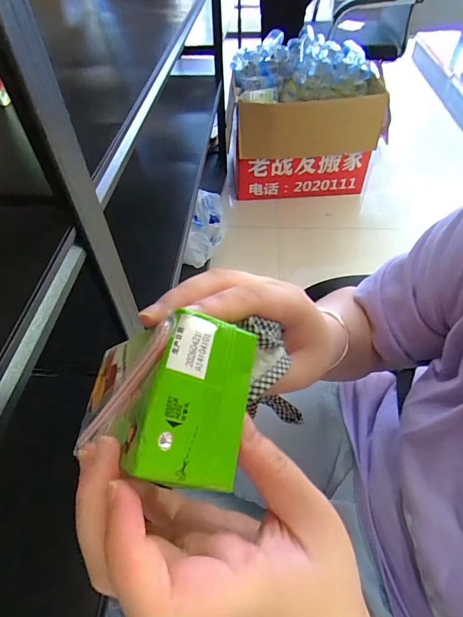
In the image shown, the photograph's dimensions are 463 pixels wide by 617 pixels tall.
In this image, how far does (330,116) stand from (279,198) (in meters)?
0.40

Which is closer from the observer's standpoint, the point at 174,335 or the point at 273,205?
the point at 174,335

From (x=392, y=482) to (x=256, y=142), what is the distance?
55.50 inches

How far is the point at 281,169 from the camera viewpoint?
159.6 centimetres

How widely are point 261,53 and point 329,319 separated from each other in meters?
1.67

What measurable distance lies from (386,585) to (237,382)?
0.34m

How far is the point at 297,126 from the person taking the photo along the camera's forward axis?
1440 mm

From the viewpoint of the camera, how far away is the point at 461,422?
9.29 inches

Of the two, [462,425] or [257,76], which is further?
[257,76]

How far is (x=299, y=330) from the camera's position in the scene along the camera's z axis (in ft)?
0.66

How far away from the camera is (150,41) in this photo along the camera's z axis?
88.1cm

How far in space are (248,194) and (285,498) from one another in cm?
165.9

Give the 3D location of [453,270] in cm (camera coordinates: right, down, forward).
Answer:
(15.3, -2.6, 25.2)

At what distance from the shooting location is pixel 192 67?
5.172 feet

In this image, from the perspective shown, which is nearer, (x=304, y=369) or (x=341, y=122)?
(x=304, y=369)

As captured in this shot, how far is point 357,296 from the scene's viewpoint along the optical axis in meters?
0.36

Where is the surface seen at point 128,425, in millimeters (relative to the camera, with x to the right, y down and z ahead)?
(-40, 46, 143)

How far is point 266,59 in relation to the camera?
1572 mm

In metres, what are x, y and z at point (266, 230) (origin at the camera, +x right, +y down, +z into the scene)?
(0.157, -0.349, 1.639)

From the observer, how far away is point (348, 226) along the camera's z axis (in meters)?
1.72

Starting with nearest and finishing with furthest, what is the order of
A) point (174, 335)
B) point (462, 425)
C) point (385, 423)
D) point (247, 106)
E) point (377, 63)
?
point (174, 335) → point (462, 425) → point (385, 423) → point (247, 106) → point (377, 63)

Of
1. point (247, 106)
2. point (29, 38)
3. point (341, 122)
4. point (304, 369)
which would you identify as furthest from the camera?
point (341, 122)
